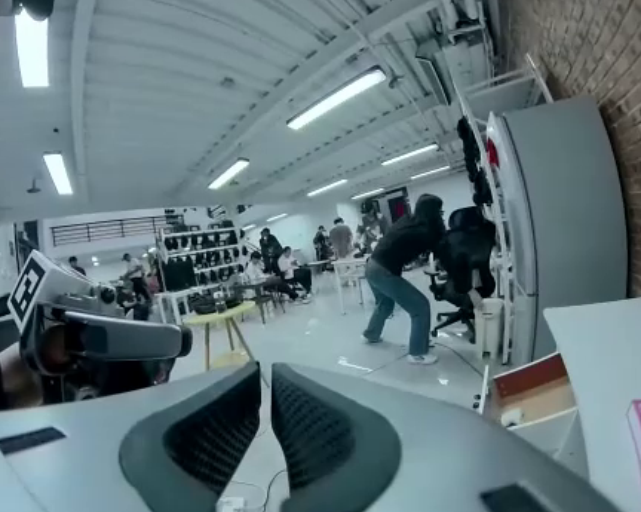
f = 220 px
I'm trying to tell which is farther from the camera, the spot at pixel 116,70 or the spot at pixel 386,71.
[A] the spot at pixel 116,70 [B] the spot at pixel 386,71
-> [B]
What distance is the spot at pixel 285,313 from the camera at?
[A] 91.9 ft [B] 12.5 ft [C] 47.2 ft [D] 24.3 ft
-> [B]
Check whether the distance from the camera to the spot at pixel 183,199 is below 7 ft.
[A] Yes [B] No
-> [B]
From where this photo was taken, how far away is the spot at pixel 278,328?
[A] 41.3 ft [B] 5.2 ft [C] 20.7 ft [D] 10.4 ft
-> [D]
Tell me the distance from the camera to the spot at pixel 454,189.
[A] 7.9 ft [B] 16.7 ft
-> [B]
